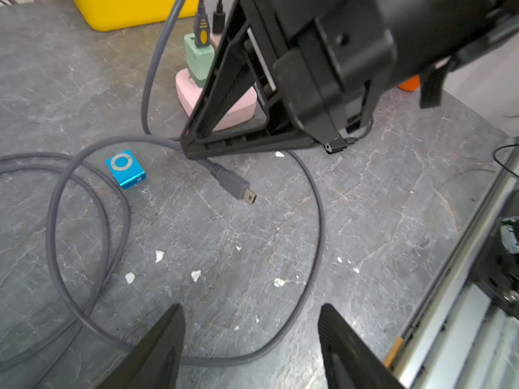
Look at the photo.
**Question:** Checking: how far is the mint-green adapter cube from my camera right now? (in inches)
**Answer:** 10.4 in.

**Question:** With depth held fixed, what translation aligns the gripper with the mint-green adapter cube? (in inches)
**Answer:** 2.4 in to the left, then 4.2 in up.

